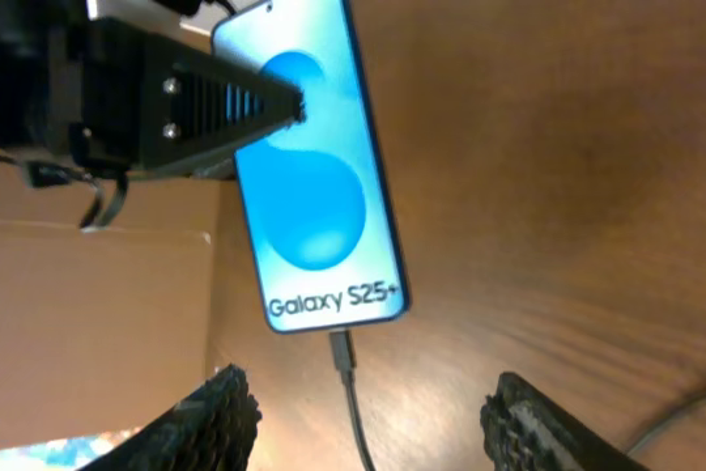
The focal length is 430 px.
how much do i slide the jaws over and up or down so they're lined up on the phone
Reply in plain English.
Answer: About 3.0 centimeters left and 1.7 centimeters up.
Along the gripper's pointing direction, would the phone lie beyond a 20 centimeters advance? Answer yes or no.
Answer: No.
